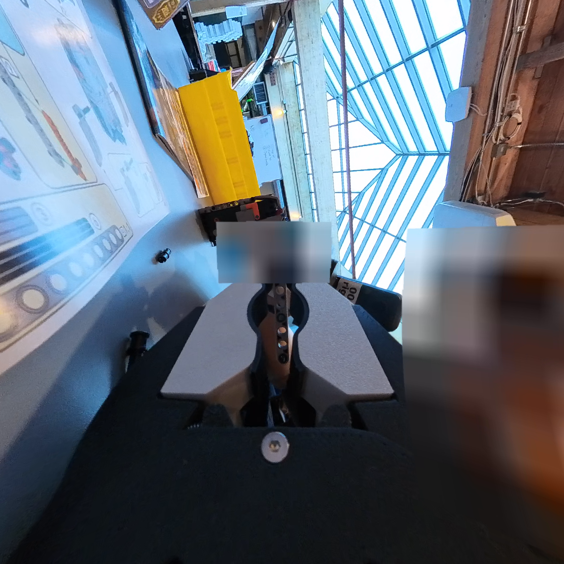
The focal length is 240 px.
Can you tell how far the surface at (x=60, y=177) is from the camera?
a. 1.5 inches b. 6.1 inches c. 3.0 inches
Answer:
c.
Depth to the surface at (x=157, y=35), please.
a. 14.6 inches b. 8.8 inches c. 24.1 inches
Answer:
a.
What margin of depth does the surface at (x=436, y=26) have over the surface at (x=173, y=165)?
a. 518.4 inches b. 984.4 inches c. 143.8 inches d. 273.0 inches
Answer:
c.
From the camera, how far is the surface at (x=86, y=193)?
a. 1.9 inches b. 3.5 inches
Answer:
b.
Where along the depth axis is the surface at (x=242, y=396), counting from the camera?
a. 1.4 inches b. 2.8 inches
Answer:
b.
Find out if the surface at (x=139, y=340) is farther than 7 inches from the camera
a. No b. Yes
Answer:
a.
